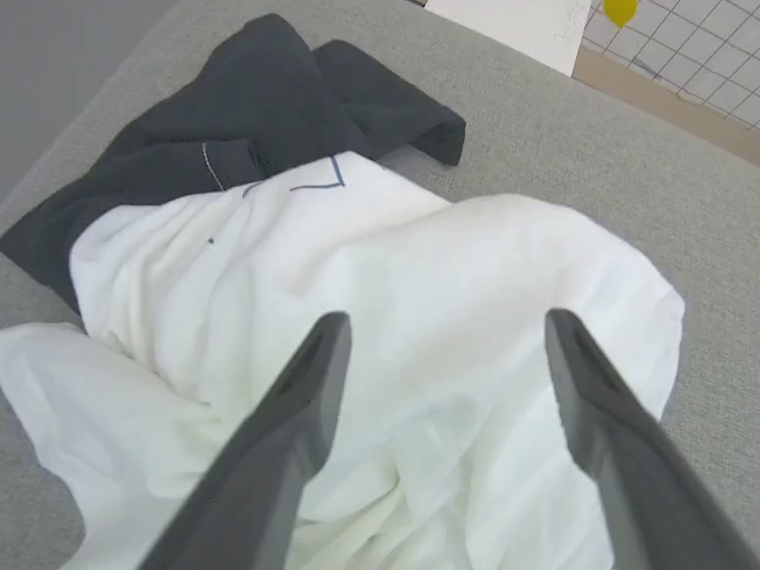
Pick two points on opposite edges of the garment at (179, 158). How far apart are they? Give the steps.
Real span: about 21.6 cm
Endpoints: (17, 221), (397, 75)
Span in pixels = sqrt((397 - 17)^2 + (221 - 75)^2) = 407 px
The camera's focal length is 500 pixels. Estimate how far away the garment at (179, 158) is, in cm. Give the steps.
Depth = focal length * real span / span in pixels = 500 * 21.6 / 407 = 26.5 cm
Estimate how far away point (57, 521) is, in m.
0.187
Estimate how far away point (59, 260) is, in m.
0.214
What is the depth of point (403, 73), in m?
0.322
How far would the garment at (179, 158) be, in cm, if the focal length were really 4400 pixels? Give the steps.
Depth = focal length * real span / span in pixels = 4400 * 21.6 / 407 = 233.5 cm
